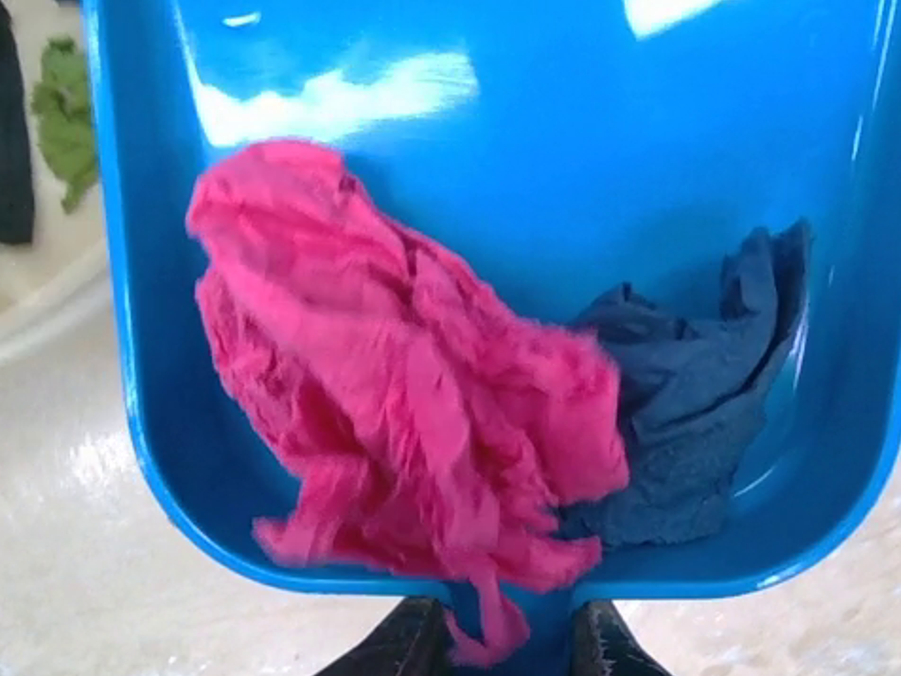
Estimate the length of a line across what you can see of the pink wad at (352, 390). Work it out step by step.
True span: about 7.3 cm
Edge pixels: (201, 281), (593, 563)
Span in pixels = sqrt((593 - 201)^2 + (563 - 281)^2) = 483 px
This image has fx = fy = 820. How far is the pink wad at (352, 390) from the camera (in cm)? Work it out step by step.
Depth = focal length * true span / span in pixels = 820 * 7.3 / 483 = 12.4 cm
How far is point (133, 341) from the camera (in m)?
0.117
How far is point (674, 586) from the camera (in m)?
0.125
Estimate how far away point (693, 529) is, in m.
0.137
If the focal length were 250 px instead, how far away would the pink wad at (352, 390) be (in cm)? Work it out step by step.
Depth = focal length * true span / span in pixels = 250 * 7.3 / 483 = 3.8 cm
